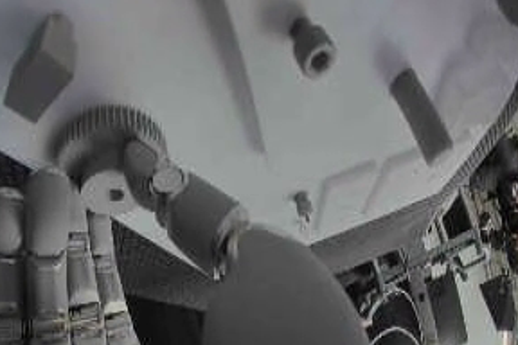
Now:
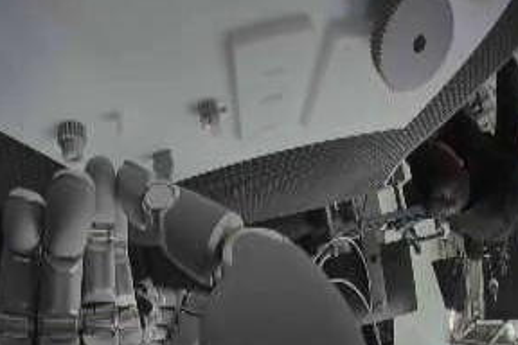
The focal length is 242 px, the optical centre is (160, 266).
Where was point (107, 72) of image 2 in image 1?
[244, 204]
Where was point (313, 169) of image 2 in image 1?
[366, 236]
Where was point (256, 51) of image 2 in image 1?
[341, 184]
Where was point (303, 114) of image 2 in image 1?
[365, 206]
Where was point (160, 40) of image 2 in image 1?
[285, 185]
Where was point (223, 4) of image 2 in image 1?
[328, 163]
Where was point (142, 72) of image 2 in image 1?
[267, 203]
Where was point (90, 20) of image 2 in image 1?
[249, 177]
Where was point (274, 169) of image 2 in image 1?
[335, 243]
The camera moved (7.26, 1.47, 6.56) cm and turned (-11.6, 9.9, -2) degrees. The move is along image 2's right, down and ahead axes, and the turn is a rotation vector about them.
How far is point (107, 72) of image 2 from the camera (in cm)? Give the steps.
Match in image 1: (244, 204)
Lens distortion: too large to triangulate
Depth by eye ≈ 12.8 cm
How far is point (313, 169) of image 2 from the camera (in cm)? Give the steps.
Match in image 1: (366, 236)
Lens distortion: too large to triangulate
Depth by eye ≈ 32.4 cm
